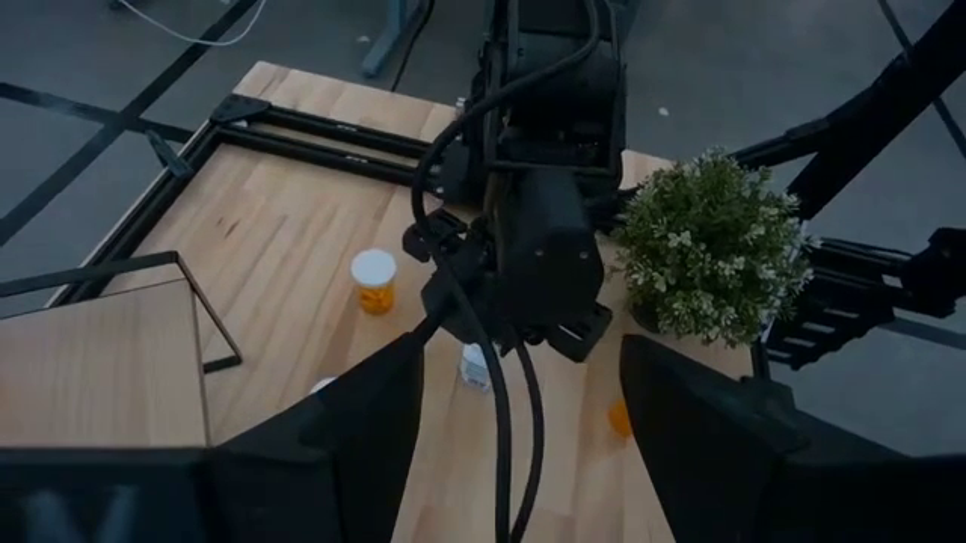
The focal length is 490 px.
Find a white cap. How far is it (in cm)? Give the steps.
Location: (373, 263)
Opposite edges: (350, 268), (396, 268)
Size in the image = 396 − 350 = 46 px
True size ≈ 4.5 cm
Distance = focal length × true size / size in the image = 490 × 4.5 / 46 = 47.9 cm
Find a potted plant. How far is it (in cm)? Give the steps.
Location: (713, 240)
Opposite edges: (687, 162), (738, 342)
Size in the image = √((738 − 687)² + (342 − 162)²) = 187 px
True size ≈ 17.8 cm
Distance = focal length × true size / size in the image = 490 × 17.8 / 187 = 46.6 cm
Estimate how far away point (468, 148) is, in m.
0.61
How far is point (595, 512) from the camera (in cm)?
45.7
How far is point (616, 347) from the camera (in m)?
0.56
